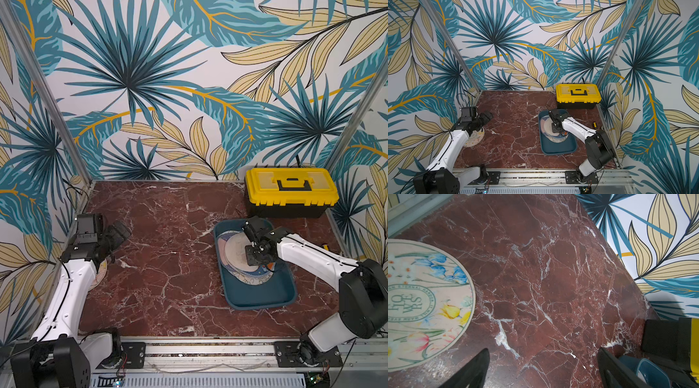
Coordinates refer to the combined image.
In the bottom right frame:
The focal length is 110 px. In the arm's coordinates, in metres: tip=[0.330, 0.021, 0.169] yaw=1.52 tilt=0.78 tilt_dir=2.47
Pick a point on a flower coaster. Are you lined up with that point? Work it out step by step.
Flower coaster: at (421, 298)
Where the gripper would land if lowered straight down: (506, 326)
Error right in the picture ≈ -0.131 m
Error up in the picture ≈ 0.048 m
Picture right, in the arm's axes = (cos(yaw), sin(yaw)) = (cos(1.52), sin(1.52)) = (0.051, 0.999)
Picture up, in the arm's axes = (-sin(yaw), cos(yaw)) = (-0.999, 0.051)
Move = error right × picture right + error up × picture up = -0.131 × (0.051, 0.999) + 0.048 × (-0.999, 0.051) = (-0.055, -0.128) m
Goal = tip + move = (0.330, 0.021) + (-0.055, -0.128) = (0.275, -0.107) m
Distance to move = √((-0.055)² + (-0.128)²) = 0.139 m
Lined up (within 0.02 m)? 0.139 ≥ 0.02, so no
